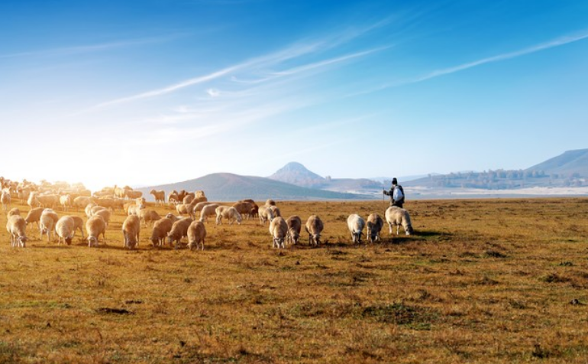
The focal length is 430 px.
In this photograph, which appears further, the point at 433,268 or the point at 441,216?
the point at 441,216

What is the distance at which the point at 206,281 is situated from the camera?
19.6 metres

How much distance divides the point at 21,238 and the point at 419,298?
2607cm

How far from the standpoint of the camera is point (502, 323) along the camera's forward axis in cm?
1359

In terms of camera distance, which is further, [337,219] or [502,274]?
[337,219]

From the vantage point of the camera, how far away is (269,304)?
15.7m

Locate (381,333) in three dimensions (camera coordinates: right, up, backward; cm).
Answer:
(258, -446, -1264)

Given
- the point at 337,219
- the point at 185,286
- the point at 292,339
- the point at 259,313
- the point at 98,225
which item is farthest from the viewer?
the point at 337,219

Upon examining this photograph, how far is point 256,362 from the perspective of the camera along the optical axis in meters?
10.2

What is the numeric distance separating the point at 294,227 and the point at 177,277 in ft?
40.5

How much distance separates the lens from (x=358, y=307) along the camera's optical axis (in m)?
15.0

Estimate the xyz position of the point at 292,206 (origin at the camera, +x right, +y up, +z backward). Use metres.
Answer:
(-0.21, -4.58, -78.88)

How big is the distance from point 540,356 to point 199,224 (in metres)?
22.9

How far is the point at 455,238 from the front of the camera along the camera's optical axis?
33.5m

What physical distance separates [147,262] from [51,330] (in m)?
11.7

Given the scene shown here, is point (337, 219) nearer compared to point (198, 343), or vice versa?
point (198, 343)

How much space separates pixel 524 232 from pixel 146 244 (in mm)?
31302

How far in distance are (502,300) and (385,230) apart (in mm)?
22518

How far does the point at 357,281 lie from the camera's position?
779 inches

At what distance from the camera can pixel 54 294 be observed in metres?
16.8

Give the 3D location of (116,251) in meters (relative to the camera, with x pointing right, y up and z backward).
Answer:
(-11.57, -4.50, -27.88)

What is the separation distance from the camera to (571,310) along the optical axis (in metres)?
15.1

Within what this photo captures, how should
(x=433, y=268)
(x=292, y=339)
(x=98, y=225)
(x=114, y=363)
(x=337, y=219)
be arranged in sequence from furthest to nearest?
(x=337, y=219) > (x=98, y=225) > (x=433, y=268) > (x=292, y=339) > (x=114, y=363)
